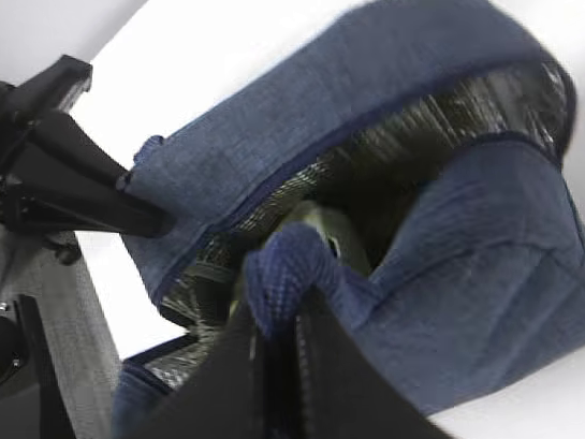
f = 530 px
Question: How long would a straight line from the point at x=264, y=295 to the point at x=546, y=13 be (centimetres)? No need to be exact. Write numbers in words.
Answer: Forty-one centimetres.

Question: what is distance between the point at x=81, y=301 and the point at x=180, y=55
(in centimetres) No need to be exact. Write numbers in words.
Answer: One hundred thirty-two centimetres.

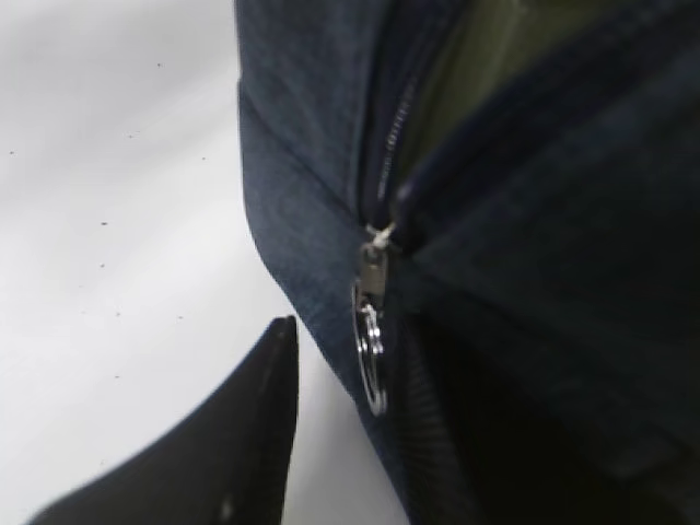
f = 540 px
Question: How long would a straight line from the point at x=23, y=391 to the point at x=190, y=456 be (centimetres)? No need to be exact. Write numbers in words.
Answer: Thirteen centimetres.

Question: what is distance between the point at x=492, y=471 and the point at x=111, y=216
(in centimetres) No need to be exact. Write numbers in words.
Answer: Eighteen centimetres.

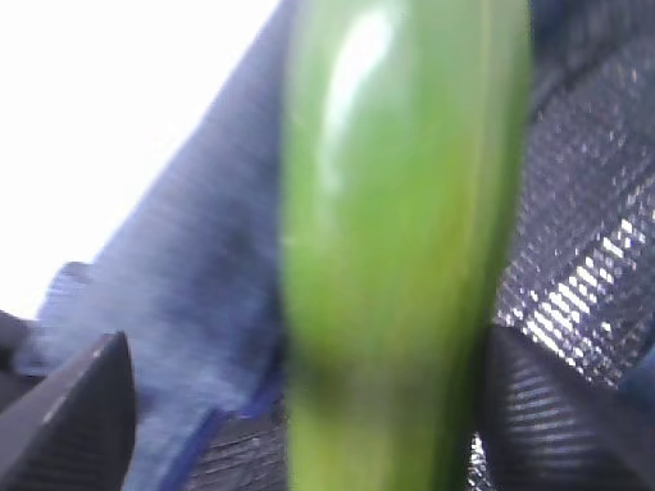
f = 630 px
Question: How long would a straight line from the point at x=500, y=428 to the cucumber at x=400, y=254 be (centimetres)? No need to be exact. Write numbers in words.
Answer: Four centimetres.

Question: what is distance between the point at x=49, y=440 and the point at x=489, y=349
(in centimetres) No need to be exact. Write numbers in words.
Answer: Seven centimetres.

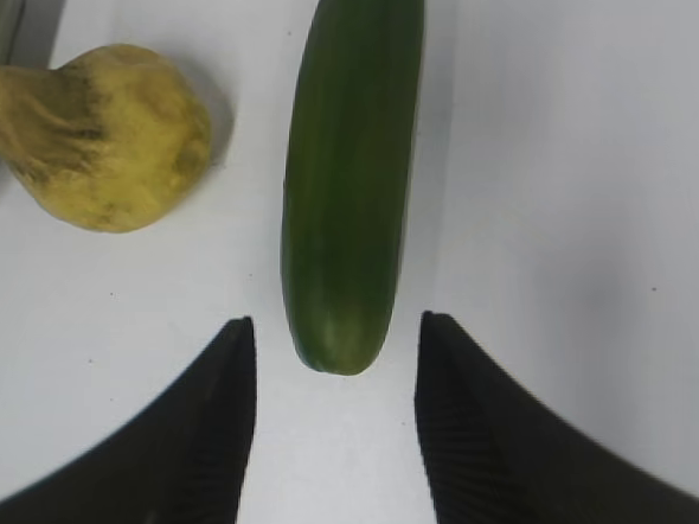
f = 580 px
Question: How long would a straight line from the cucumber at x=348, y=166 to the point at x=213, y=53 be (centimetres)? No need to be exact. Write numbers in words.
Answer: Ten centimetres.

Question: what is distance between the point at x=102, y=69 and the point at x=688, y=100
(in centimetres) No need to be exact. Write numbers in words.
Answer: Twenty-two centimetres.

